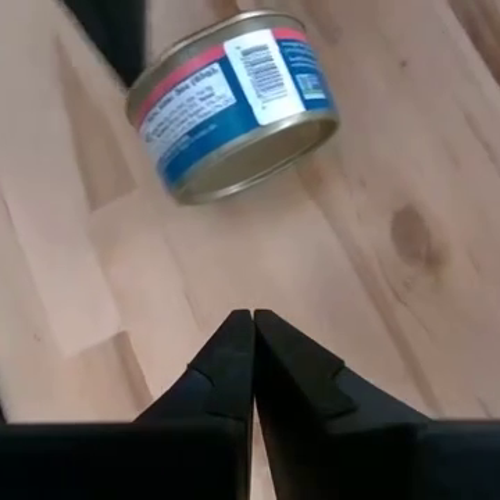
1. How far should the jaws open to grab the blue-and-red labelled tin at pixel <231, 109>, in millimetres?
Around 74 millimetres, I'd say.
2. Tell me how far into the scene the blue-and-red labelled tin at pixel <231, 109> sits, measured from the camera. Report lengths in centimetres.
Its depth is about 15.9 centimetres.
